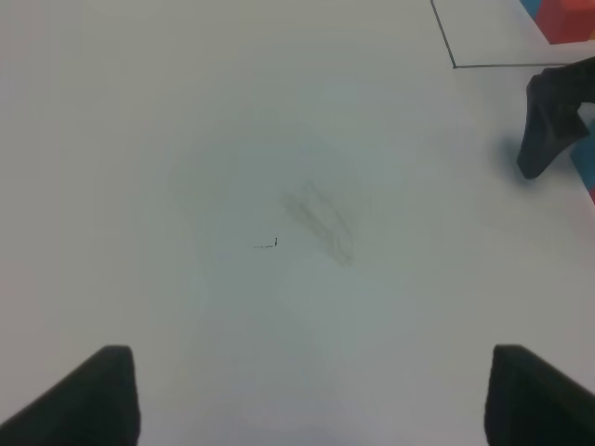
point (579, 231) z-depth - 413 millimeters
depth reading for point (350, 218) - 414 millimeters
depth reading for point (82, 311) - 368 millimeters
